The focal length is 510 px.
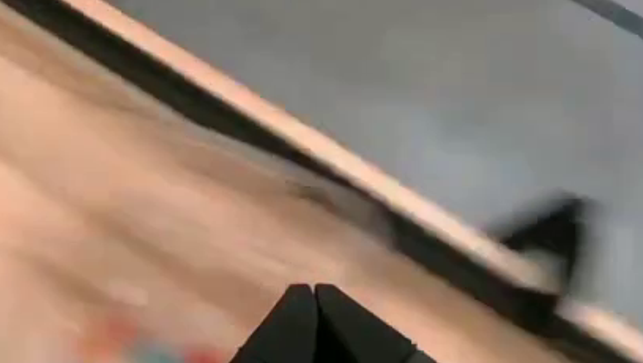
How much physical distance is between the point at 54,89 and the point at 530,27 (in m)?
1.517

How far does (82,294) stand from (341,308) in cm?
26.4

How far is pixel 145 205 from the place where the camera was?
1.079 ft

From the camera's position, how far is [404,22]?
1.527m

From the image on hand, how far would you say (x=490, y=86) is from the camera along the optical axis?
148.6 cm

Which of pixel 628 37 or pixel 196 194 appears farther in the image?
pixel 628 37

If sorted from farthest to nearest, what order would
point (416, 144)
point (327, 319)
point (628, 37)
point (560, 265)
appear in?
point (628, 37), point (416, 144), point (560, 265), point (327, 319)

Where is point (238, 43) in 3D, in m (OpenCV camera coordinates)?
(-0.231, -0.377, 1.416)

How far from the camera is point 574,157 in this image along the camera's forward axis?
144.0 cm

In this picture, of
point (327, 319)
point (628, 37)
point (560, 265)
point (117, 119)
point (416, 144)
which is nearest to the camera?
point (327, 319)

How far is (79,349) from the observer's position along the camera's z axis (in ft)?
0.944

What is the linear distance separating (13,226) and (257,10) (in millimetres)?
1267

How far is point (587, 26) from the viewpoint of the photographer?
162.2 centimetres

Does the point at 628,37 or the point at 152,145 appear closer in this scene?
the point at 152,145

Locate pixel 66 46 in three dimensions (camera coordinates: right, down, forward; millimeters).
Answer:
(-187, -99, 363)

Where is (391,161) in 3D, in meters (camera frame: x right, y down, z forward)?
(0.176, -0.048, 1.349)

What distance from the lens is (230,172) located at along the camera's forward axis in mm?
346

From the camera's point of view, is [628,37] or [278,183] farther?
[628,37]

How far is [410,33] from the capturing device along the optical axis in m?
1.515

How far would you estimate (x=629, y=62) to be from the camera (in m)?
1.593

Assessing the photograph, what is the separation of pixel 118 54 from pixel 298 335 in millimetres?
333

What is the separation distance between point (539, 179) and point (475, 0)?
0.574 m

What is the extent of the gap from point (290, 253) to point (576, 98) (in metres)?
1.411
